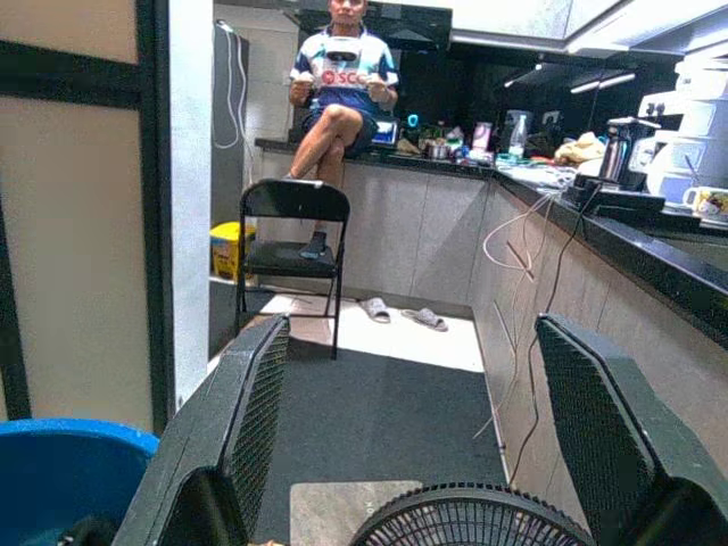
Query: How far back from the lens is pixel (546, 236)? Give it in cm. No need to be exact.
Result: 114 centimeters
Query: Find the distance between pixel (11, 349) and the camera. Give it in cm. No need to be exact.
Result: 79 centimeters
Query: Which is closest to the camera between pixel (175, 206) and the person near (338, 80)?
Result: Pixel (175, 206)
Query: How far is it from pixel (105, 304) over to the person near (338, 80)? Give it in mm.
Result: 1244 millimeters
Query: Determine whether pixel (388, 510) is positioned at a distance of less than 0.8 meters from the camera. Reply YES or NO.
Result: YES
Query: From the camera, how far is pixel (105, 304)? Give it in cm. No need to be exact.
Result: 92 centimeters
